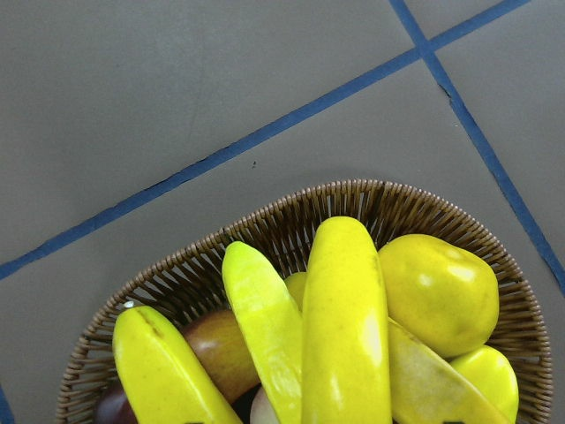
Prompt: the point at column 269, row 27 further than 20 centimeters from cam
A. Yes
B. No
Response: A

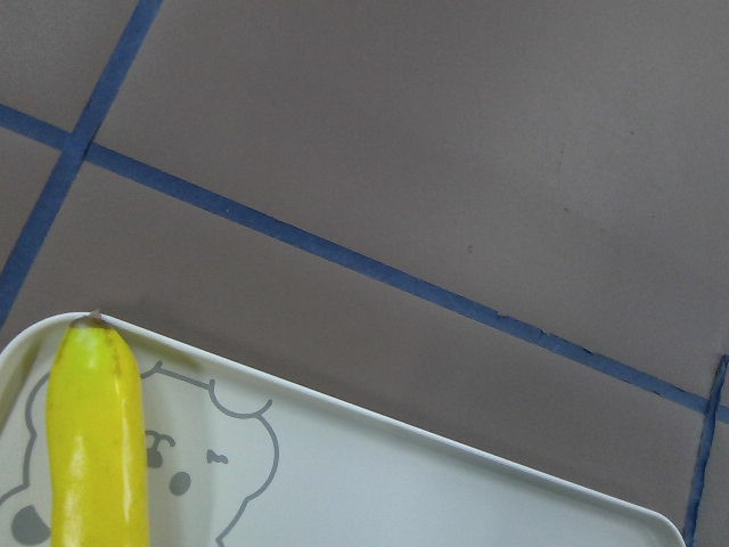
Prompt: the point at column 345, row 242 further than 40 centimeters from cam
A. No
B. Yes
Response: A

